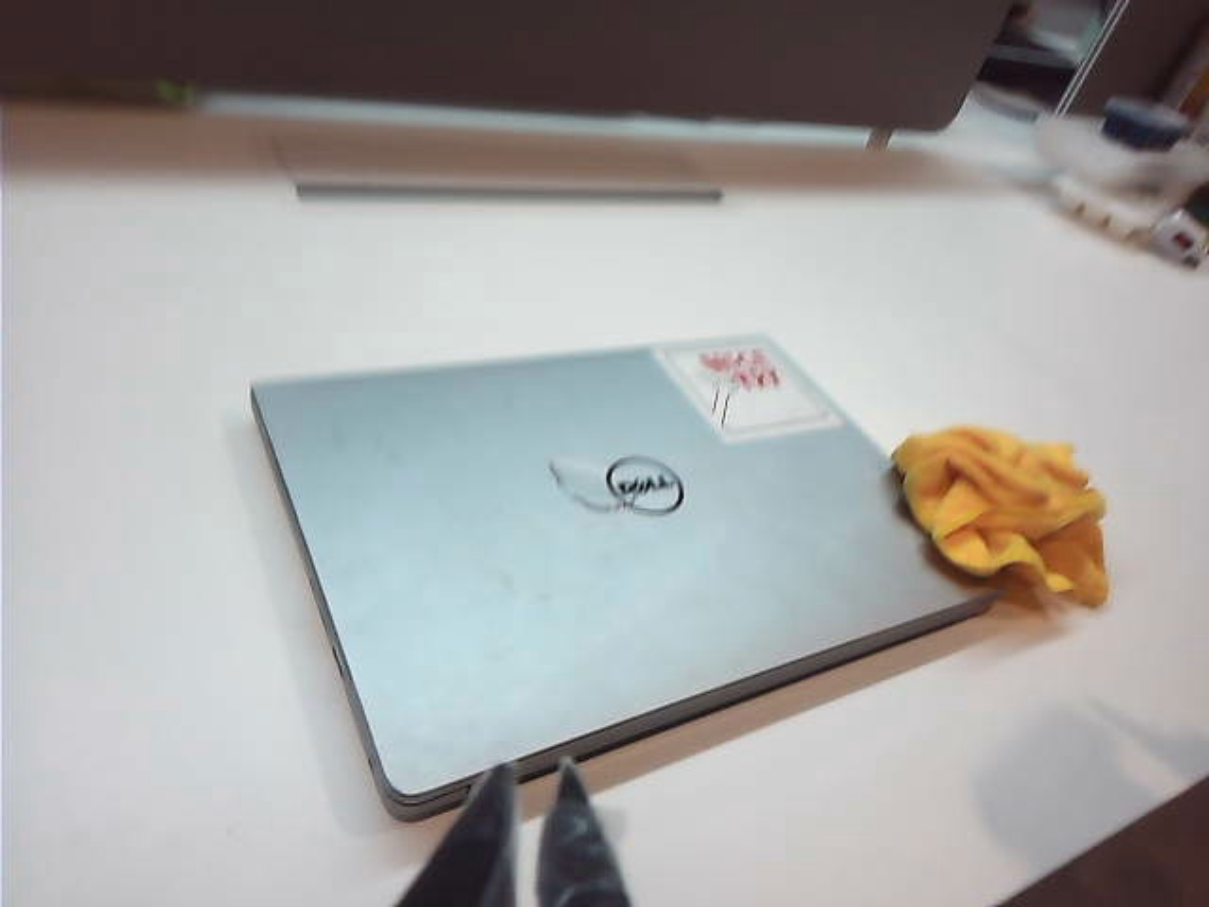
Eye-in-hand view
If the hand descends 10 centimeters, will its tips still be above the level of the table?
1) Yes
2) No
1)

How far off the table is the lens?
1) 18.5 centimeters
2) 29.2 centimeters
2)

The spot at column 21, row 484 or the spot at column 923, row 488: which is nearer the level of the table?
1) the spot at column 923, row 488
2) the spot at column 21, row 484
2)

